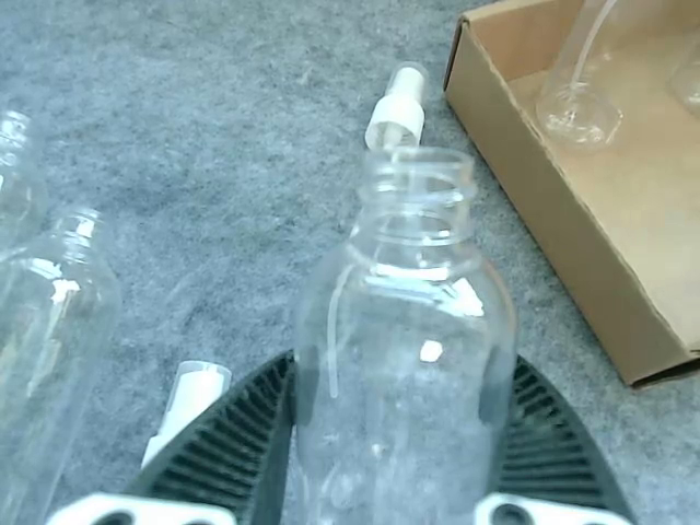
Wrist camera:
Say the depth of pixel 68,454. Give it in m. 0.160
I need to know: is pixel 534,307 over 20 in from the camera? no
